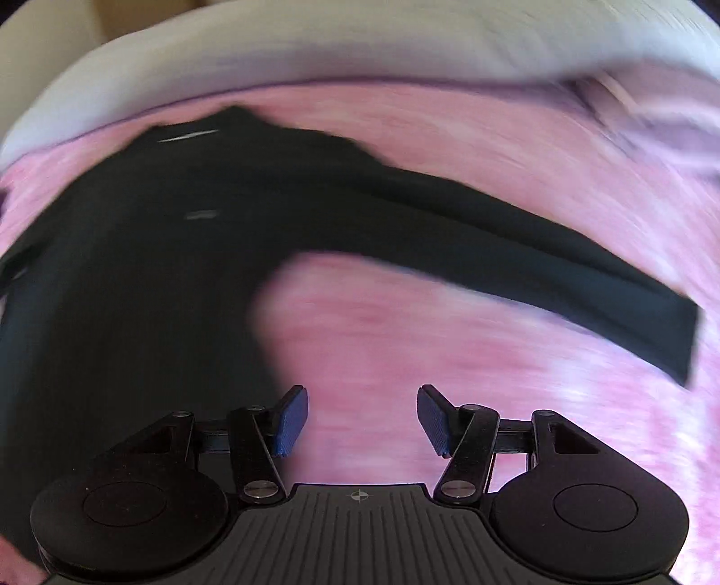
[request] How far does the spot at <225, 204> lie from the point of view of this shot? [centimeters]
[reply] 36.5
[request] How far does the spot at <204, 232> lie from the point of view of this shot? [centimeters]
[reply] 34.7
[request] How far does the spot at <344, 155> lie from the point of view of this shot? [centimeters]
[reply] 40.2
[request] How far does the spot at <216, 314> lie from the point of view of this shot? [centimeters]
[reply] 29.4
[request] How far does the spot at <537, 396> lie from the point of view of this shot? [centimeters]
[reply] 26.1
